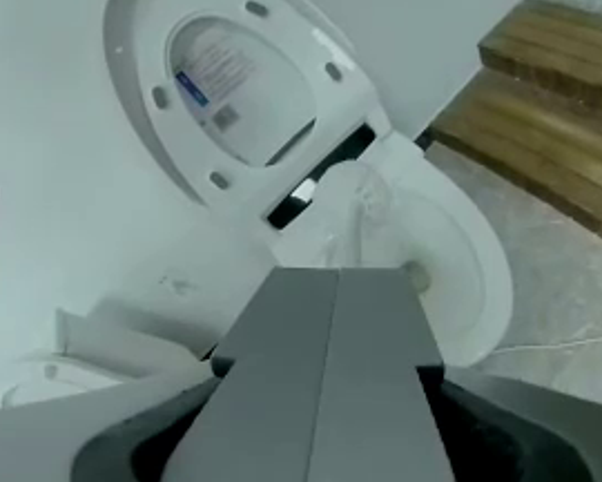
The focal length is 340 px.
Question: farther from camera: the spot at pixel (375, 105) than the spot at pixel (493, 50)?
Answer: Nope.

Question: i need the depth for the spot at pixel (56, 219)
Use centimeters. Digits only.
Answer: 71.1

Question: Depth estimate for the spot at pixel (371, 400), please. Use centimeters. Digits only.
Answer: 8.5

